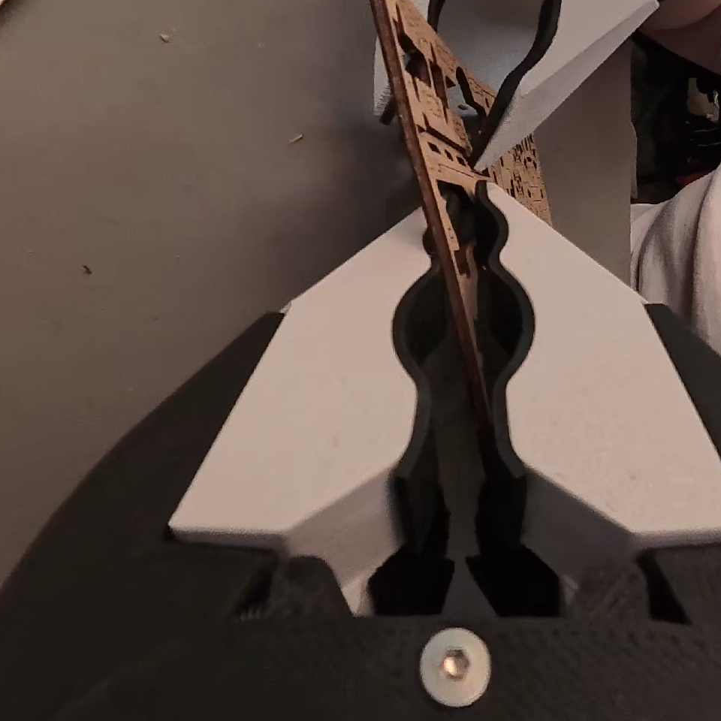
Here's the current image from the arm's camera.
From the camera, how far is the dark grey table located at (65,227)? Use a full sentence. The estimated depth of the dark grey table located at (65,227) from the camera is 0.140 metres.
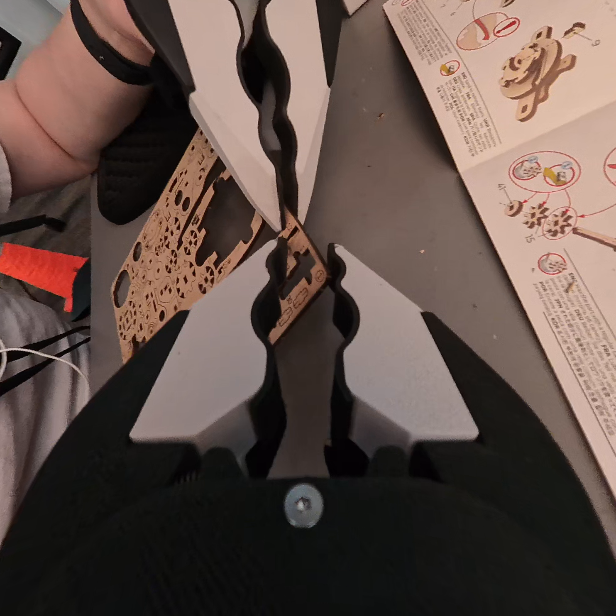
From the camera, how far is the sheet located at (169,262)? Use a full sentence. The estimated depth of the sheet located at (169,262) from the camera is 0.208 metres.
